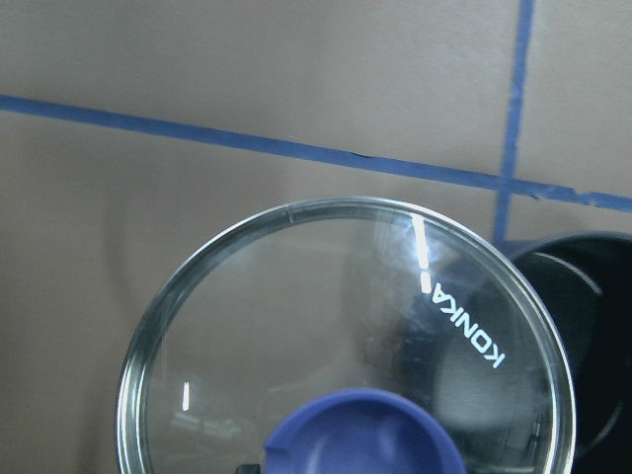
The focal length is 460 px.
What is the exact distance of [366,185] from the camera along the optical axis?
310 millimetres

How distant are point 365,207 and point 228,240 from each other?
65mm

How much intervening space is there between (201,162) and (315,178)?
0.250ft

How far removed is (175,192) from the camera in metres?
0.304

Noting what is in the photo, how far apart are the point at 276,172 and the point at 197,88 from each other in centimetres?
7.5

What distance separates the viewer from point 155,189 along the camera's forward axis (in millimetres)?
304

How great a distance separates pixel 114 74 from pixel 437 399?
0.277 m

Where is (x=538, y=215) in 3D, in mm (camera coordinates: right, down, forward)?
(152, -16, 315)

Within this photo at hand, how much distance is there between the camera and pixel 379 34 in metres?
0.309

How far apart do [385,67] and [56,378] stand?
0.988 feet

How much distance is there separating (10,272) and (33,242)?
0.025 metres

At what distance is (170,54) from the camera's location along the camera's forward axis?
0.995 ft

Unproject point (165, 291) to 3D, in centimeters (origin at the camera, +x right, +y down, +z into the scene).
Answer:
(-6.8, 2.4, 20.8)

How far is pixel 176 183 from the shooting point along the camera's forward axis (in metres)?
0.304

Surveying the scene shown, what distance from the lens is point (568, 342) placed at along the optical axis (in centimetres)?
31.5

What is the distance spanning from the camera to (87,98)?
0.987ft

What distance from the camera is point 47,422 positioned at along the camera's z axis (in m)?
0.302

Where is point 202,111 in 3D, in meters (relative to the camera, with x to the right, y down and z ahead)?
(-0.075, -0.085, 0.305)
